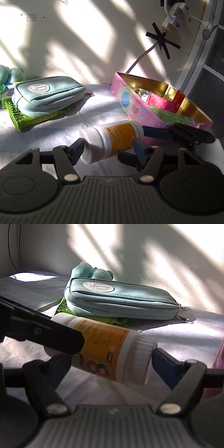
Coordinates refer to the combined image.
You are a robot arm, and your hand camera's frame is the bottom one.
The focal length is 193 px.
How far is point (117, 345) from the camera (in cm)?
13.7
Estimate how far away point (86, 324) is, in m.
0.156
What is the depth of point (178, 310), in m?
0.370
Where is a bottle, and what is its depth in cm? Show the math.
Position in the image: (109, 349)
Edges: (94, 374), (107, 323)
Size in the image = sqrt((107 - 94)^2 + (374 - 323)^2) = 53 px
Physical size ≈ 4.1 cm
Distance = focal length * physical size / size in the image = 193 * 4.1 / 53 = 14.9 cm
